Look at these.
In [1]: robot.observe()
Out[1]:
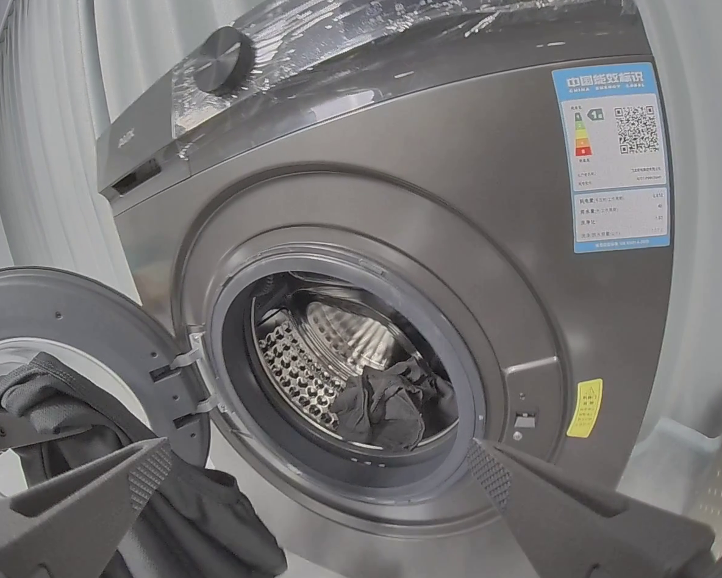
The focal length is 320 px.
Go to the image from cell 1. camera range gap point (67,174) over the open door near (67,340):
31 inches
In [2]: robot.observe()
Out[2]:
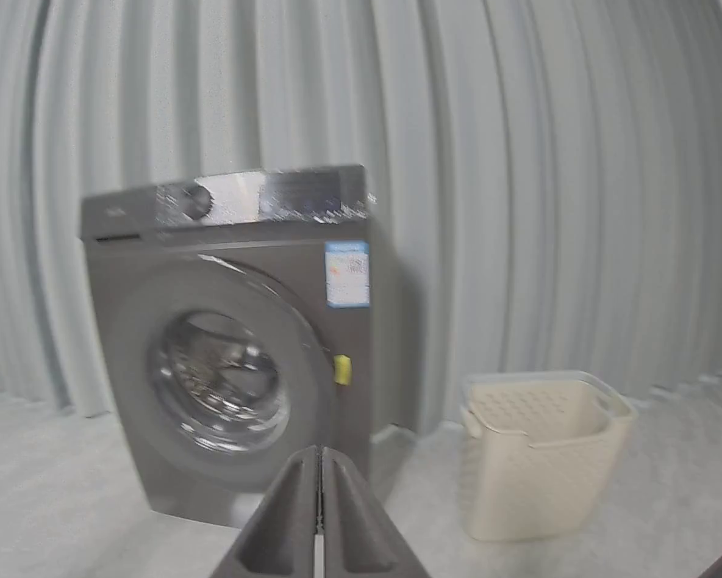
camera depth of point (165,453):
23 inches
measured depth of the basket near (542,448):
23 inches
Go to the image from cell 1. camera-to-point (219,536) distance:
8 inches
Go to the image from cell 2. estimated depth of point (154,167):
36 inches
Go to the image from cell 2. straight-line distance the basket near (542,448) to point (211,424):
28 inches
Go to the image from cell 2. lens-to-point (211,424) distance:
24 inches
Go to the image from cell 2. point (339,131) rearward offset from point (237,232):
16 inches
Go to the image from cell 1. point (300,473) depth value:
15 inches
